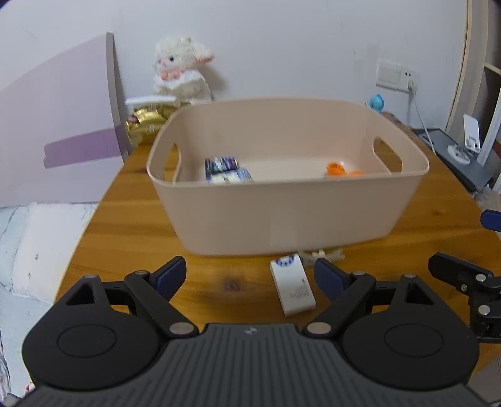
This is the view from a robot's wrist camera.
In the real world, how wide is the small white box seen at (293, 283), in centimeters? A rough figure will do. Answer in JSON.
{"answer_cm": 3}
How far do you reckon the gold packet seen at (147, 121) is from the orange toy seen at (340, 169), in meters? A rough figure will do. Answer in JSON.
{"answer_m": 0.41}
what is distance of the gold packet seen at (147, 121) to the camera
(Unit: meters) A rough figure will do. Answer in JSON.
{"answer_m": 0.46}
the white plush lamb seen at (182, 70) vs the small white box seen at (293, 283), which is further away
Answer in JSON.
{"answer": "white plush lamb"}
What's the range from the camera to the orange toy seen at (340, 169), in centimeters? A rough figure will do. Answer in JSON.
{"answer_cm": 34}
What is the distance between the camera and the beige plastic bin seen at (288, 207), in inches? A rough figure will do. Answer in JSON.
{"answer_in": 8}
